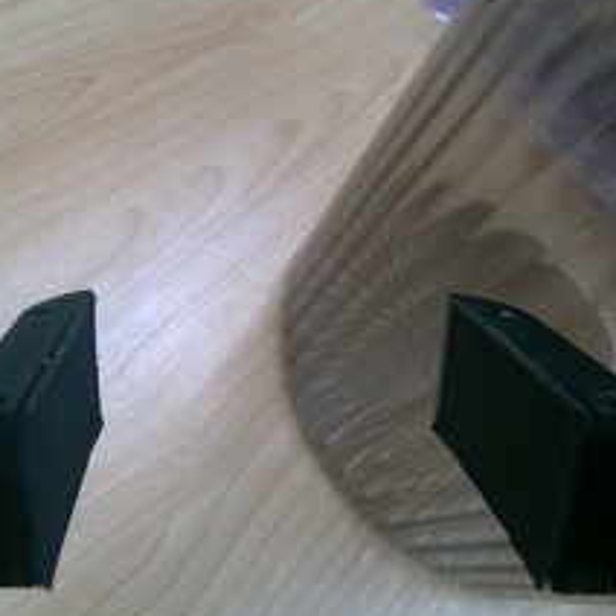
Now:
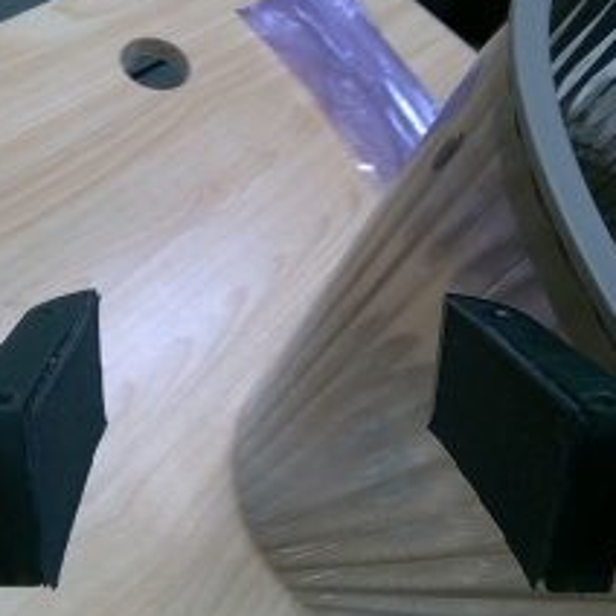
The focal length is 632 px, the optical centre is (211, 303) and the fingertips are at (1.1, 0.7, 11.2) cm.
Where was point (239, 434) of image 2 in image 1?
[286, 300]
